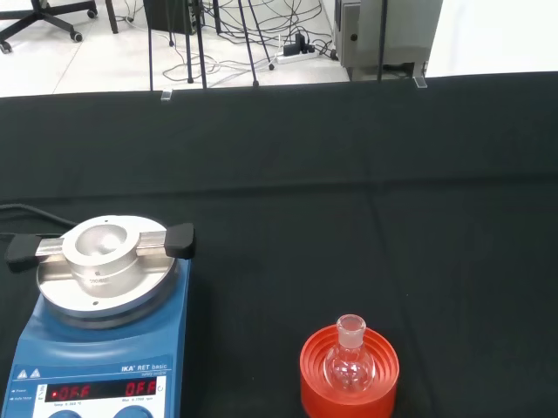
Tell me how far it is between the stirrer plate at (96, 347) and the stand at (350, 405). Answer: Estimated: 25.1 cm.
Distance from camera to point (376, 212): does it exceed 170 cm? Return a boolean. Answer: False
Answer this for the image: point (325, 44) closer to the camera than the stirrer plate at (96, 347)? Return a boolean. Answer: False
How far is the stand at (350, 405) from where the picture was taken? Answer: It's roughly 48.0 cm from the lens.
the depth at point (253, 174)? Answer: Roughly 83.1 cm from the viewpoint.
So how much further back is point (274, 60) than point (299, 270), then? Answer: 209.3 cm, approximately.
